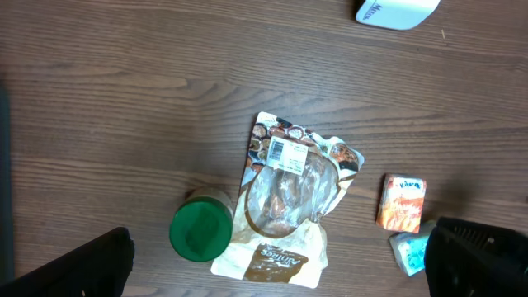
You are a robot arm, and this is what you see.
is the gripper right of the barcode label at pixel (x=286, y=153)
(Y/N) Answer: N
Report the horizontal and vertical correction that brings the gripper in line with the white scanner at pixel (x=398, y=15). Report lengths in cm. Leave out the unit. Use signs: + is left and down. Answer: [-17.2, -7.6]
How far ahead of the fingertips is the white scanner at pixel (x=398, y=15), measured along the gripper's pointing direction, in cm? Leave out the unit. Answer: 31.4
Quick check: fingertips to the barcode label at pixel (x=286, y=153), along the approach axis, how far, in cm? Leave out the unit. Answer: 23.3
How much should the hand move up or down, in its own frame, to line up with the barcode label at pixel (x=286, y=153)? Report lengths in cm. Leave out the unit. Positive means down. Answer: 8.2
